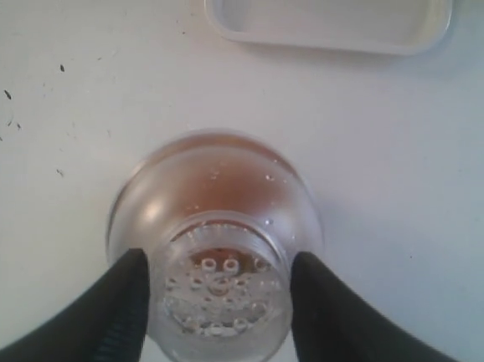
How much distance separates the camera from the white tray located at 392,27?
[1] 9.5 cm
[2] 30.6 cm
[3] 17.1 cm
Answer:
2
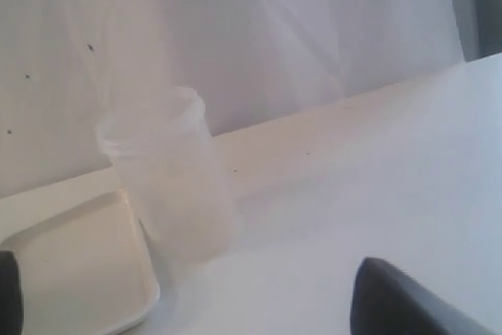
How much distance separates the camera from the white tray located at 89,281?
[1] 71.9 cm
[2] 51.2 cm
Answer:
2
